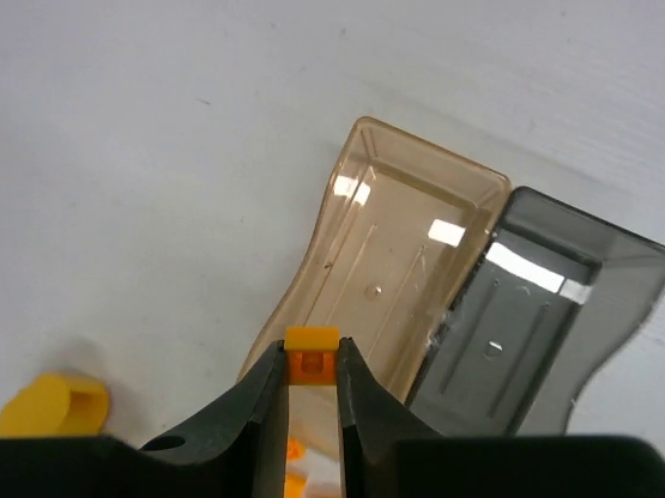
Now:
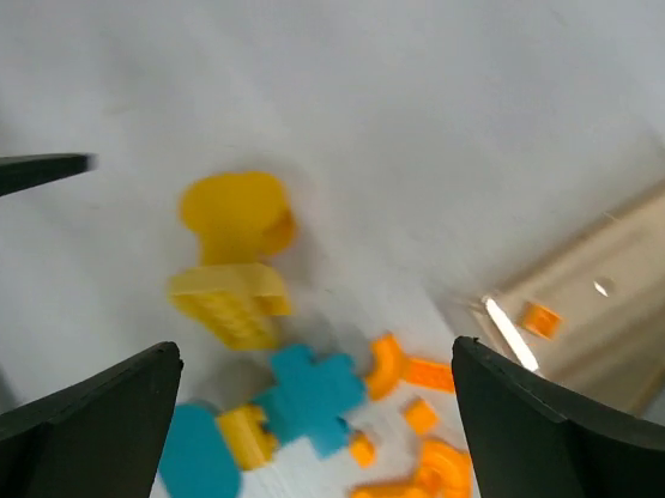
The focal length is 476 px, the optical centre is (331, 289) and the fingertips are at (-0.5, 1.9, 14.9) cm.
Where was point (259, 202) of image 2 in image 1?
[52, 403]
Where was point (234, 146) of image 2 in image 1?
[29, 355]
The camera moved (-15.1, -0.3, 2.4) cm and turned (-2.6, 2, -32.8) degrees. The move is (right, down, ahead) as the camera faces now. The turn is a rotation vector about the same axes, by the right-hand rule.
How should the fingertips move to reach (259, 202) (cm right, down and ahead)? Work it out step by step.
In image 1: (52, 403)
Lens distortion: small
Without the rotation = (52, 403) rotated by (2.6, -2, 32.8) degrees = (19, 207)
Shift in x = 19 - 259 = -240 px
Pixels from centre = 19 - 331 = -312 px
Depth = (focal length × move right - pixels from centre × move ahead) / shift = (476 × (-15.1) - (-312) × 2.4) / (-240) = (-7187.6 - (-748.8)) / (-240) = -6438.8 / (-240) = 26.8 cm
Right of the camera = (x - centre x) × depth / focal length = (259 - 331) × 26.8 / 476 = -4.1 cm
Down from the camera = (y - centre y) × depth / focal length = (202 - 289) × 26.8 / 476 = -4.9 cm
Offset = (right, down, depth) - fingertips = (-4.1, -4.9, 26.8) - (-0.5, 1.9, 14.9) = (-3.6, -6.8, 11.9) cm
Would the fingertips close on that exact spot? no
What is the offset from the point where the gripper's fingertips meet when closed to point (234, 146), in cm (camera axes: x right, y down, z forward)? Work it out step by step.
In image 1: (29, 355)
Lens distortion: small
Without the rotation = (29, 355) rotated by (2.6, -2, 32.8) degrees = (24, 153)
Shift in x = 24 - 234 = -210 px
Pixels from centre = 24 - 331 = -307 px
Depth = (focal length × move right - pixels from centre × move ahead) / shift = (476 × (-15.1) - (-307) × 2.4) / (-210) = (-7187.6 - (-736.8)) / (-210) = -6450.8 / (-210) = 30.7 cm
Right of the camera = (x - centre x) × depth / focal length = (234 - 331) × 30.7 / 476 = -6.3 cm
Down from the camera = (y - centre y) × depth / focal length = (146 - 289) × 30.7 / 476 = -9.2 cm
Offset = (right, down, depth) - fingertips = (-6.3, -9.2, 30.7) - (-0.5, 1.9, 14.9) = (-5.8, -11.1, 15.8) cm
Would the fingertips close on that exact spot? no
